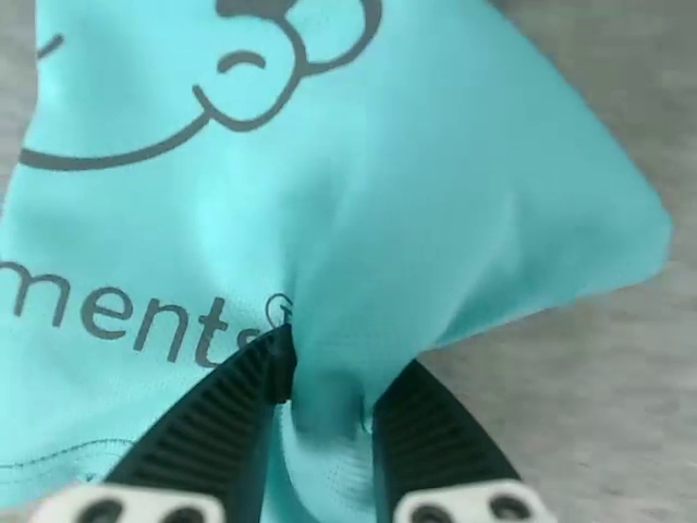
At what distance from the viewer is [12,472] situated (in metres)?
0.16

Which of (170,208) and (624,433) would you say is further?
(624,433)

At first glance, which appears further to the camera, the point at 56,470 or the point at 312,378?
the point at 56,470

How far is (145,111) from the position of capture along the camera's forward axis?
0.412ft

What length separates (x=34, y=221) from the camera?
0.442 feet

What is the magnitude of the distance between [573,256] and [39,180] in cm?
14.5

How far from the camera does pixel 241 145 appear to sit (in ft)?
0.42

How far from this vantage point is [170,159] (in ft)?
0.43

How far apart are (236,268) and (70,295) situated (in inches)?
1.96

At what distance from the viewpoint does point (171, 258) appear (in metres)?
0.14

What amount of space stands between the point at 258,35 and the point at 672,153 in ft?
0.37

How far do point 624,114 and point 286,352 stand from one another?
10.7 centimetres

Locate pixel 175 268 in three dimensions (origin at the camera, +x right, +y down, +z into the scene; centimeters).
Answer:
(-5.2, 0.2, 14.0)

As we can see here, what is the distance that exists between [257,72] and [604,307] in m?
0.12

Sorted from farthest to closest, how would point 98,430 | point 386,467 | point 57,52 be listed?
point 98,430, point 57,52, point 386,467

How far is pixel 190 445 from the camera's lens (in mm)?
87

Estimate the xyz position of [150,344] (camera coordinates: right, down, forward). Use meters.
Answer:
(-0.063, 0.025, 0.147)

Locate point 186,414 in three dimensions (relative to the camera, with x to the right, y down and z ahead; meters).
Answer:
(-0.033, 0.029, 0.094)

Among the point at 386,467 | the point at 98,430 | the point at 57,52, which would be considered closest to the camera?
the point at 386,467

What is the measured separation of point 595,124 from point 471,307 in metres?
0.06

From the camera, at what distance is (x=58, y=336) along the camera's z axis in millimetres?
146

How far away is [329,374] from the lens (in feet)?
0.40

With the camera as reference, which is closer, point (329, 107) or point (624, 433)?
point (329, 107)
